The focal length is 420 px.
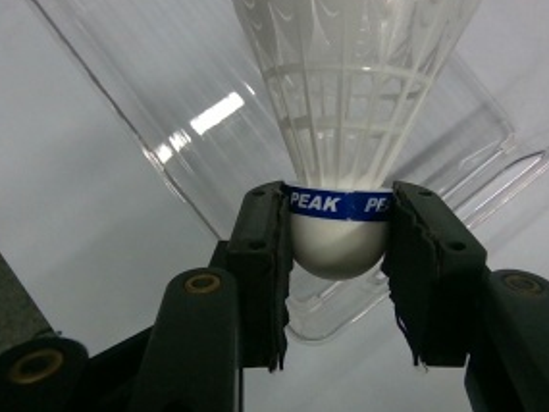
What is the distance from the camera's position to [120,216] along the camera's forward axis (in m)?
0.218

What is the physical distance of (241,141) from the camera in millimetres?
221

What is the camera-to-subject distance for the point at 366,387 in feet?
0.680

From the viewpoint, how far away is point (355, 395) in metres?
0.207

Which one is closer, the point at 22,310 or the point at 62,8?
the point at 62,8

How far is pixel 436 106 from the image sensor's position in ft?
0.723

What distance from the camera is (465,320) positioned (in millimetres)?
70

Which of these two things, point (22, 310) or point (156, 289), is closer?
point (156, 289)

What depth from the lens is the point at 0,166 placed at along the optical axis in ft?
0.728

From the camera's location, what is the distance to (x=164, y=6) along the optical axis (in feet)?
0.750

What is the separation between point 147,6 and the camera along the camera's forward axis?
9.01 inches

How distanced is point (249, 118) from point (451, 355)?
0.172 m

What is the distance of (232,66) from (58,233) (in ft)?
0.408

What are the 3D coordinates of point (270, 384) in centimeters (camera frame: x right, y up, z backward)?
(-0.2, -8.9, -20.9)

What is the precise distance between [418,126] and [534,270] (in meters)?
0.097

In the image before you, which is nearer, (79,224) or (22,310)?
(79,224)

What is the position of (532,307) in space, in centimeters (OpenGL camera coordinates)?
(3.9, -1.5, -6.0)

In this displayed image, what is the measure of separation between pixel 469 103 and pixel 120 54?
18.9 centimetres

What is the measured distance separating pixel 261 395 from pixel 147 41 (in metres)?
0.193

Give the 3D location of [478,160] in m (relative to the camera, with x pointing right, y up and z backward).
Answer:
(0.109, 0.024, -0.217)

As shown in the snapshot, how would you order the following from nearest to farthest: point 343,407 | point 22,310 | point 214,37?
point 343,407, point 214,37, point 22,310

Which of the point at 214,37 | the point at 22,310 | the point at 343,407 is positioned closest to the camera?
the point at 343,407

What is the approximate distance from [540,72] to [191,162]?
0.196 meters
